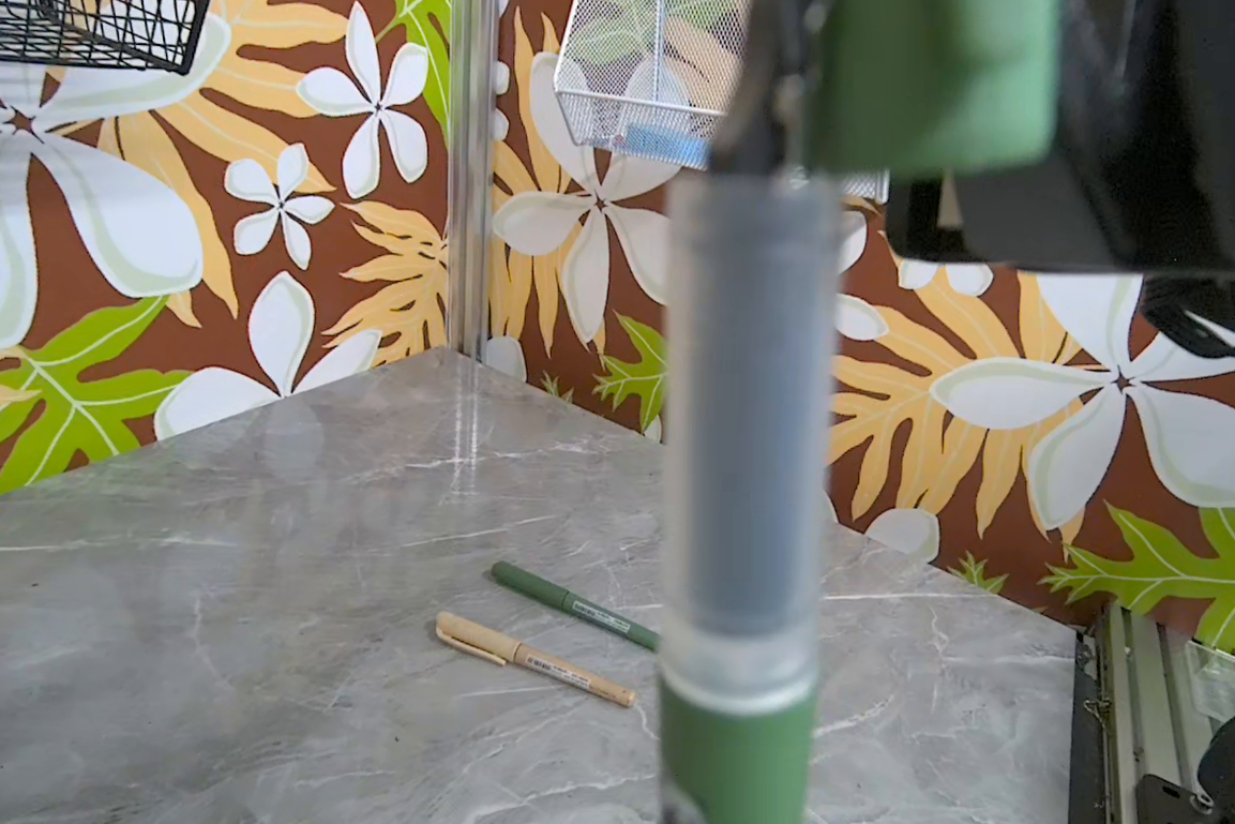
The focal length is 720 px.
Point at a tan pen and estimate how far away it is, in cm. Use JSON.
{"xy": [469, 635], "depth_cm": 45.8}
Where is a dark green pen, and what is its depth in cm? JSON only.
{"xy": [512, 577], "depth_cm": 51.6}
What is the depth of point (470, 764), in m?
0.393
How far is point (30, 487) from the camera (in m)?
0.499
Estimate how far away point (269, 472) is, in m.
0.569
